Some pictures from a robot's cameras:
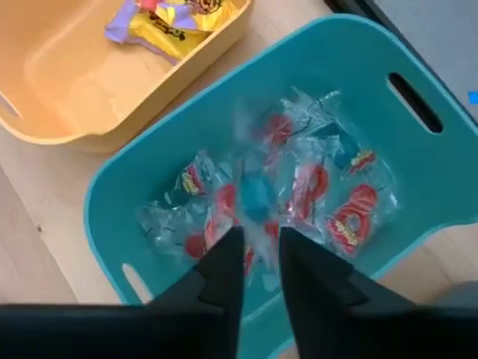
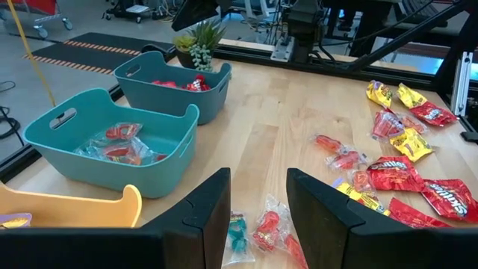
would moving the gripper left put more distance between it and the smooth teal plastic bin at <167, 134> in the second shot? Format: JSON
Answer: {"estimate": false}
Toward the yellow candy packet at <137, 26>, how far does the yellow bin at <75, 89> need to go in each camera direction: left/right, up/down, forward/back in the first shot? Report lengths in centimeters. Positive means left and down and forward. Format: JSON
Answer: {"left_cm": -5.4, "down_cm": -4.6, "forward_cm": -1.1}
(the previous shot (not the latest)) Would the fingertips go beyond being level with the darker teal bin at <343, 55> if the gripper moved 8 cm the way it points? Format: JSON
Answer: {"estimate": false}
